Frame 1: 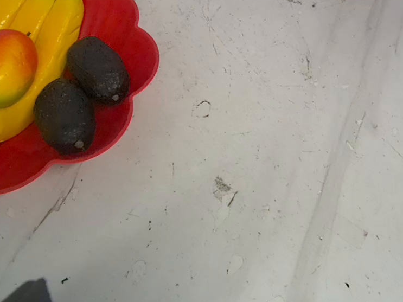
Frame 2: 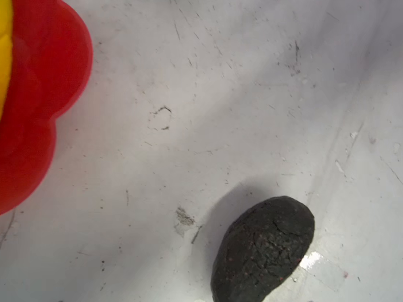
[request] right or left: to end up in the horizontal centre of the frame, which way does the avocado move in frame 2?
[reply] Left
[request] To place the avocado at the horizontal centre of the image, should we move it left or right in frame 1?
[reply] Right
